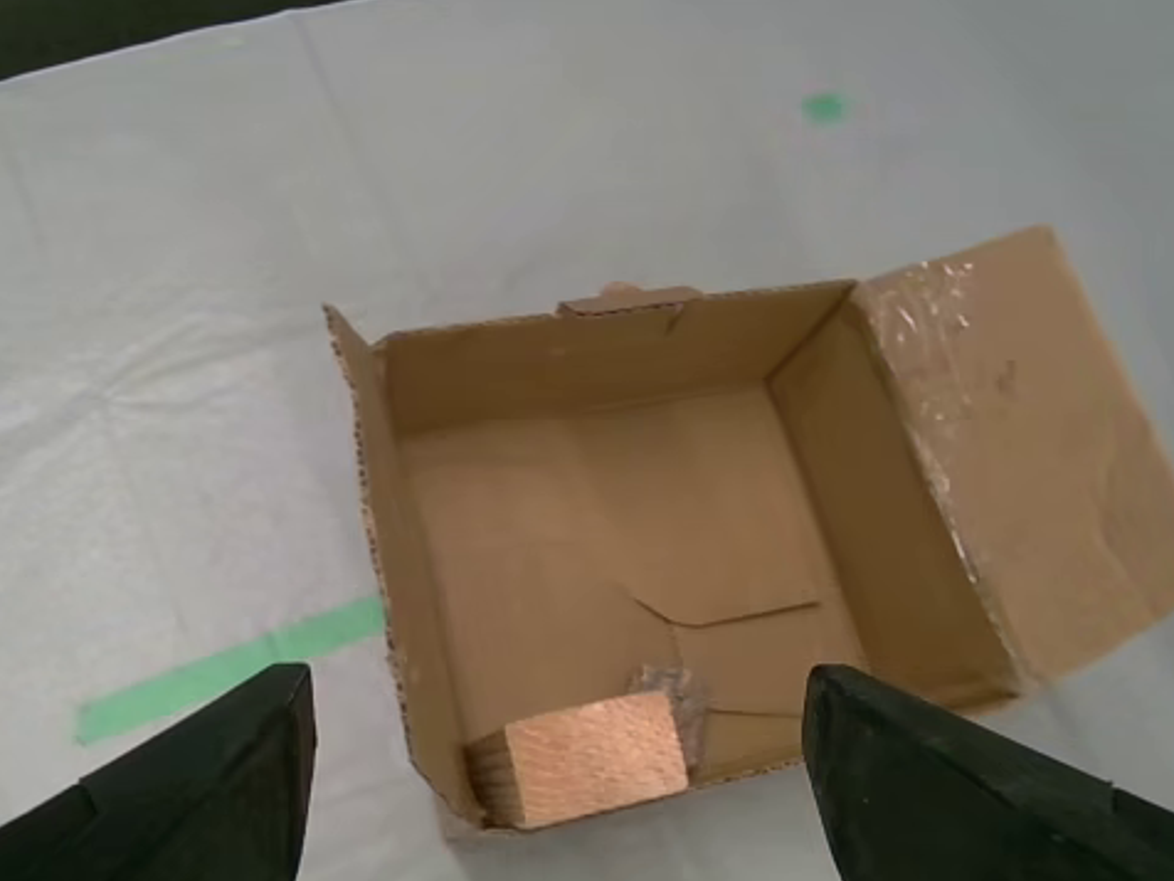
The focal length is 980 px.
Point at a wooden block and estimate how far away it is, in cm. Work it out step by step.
Location: (598, 758)
Endpoints: (563, 712), (588, 813)
Apparent span = √((588 - 563)² + (813 - 712)²) = 104 px
Real span ≈ 3.5 cm
Distance from the camera = focal length · real span / apparent span = 980 · 3.5 / 104 = 33.0 cm
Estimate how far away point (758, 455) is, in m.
0.521
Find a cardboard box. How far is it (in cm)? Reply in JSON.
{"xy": [903, 477], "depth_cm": 43.2}
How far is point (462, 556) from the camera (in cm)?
48.2
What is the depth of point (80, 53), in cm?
73.2
